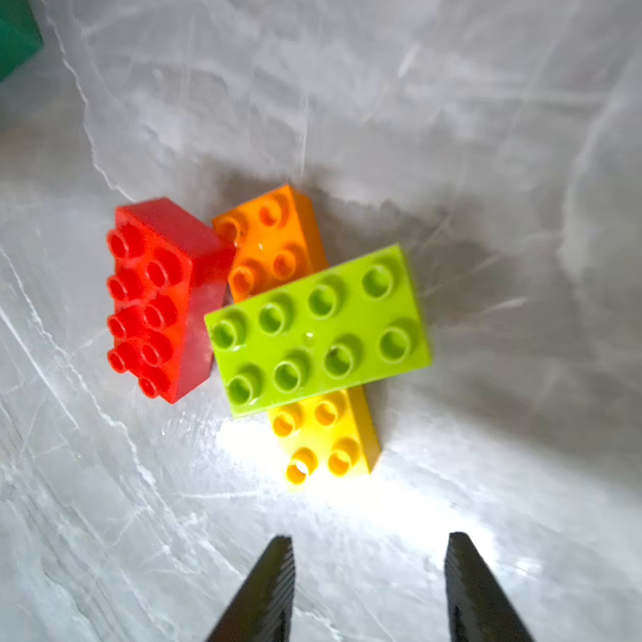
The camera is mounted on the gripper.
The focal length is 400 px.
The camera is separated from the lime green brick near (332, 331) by four inches.
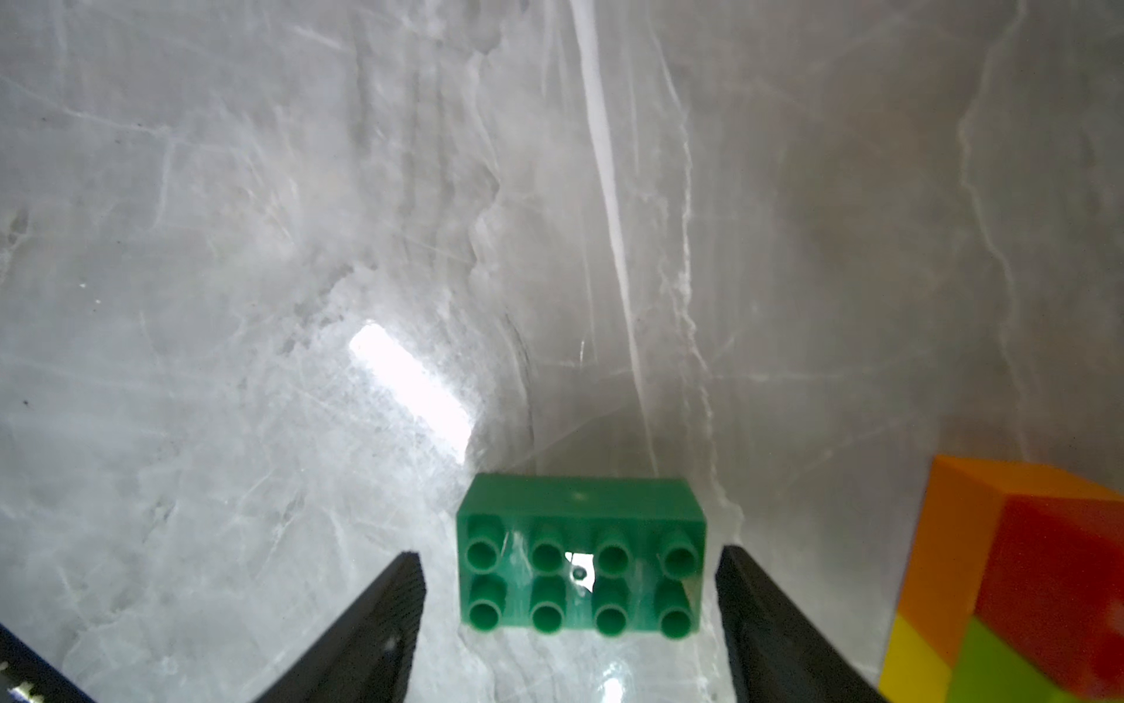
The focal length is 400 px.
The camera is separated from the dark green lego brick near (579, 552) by four inches.
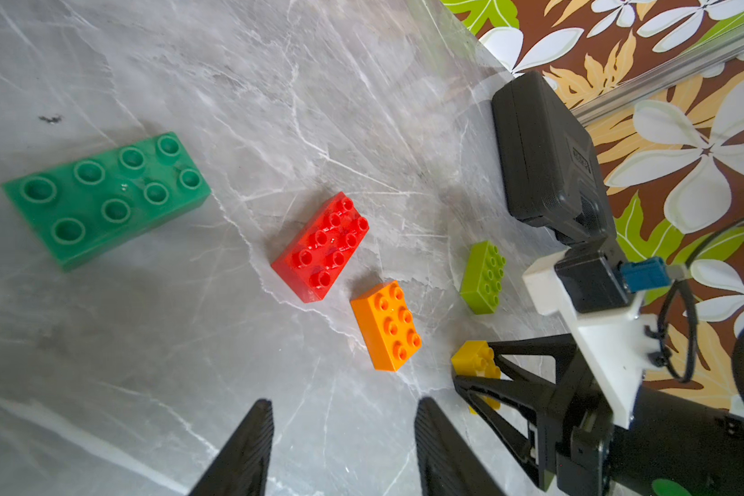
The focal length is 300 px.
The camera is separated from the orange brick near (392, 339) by eight inches.
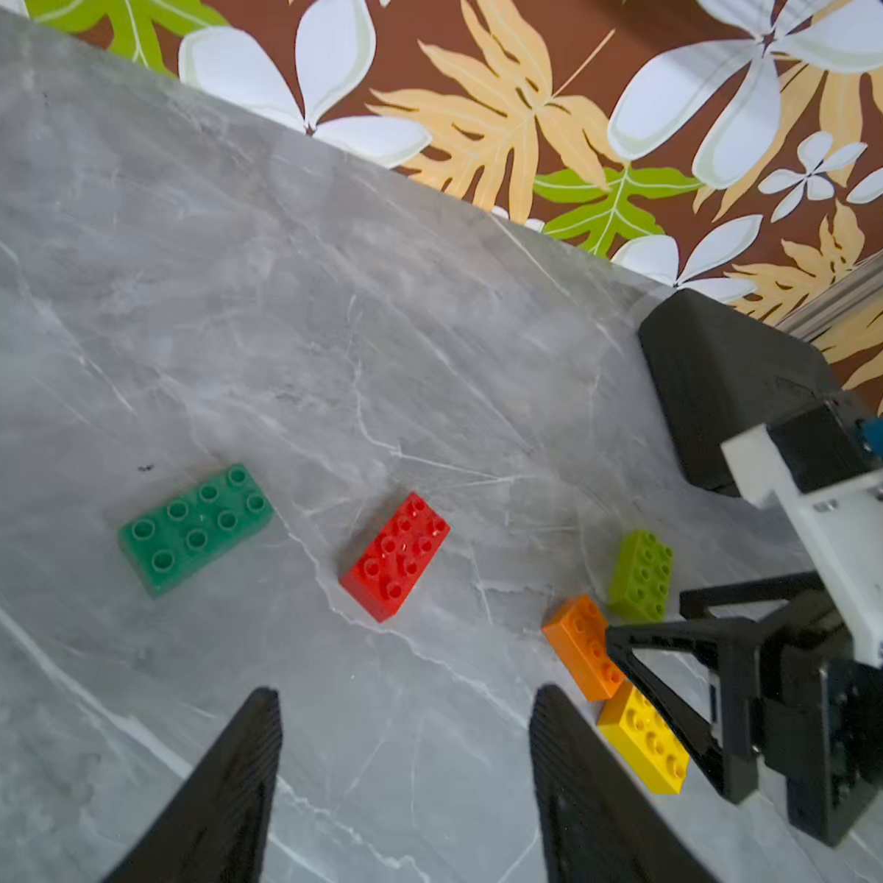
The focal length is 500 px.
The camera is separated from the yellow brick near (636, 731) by eleven inches.
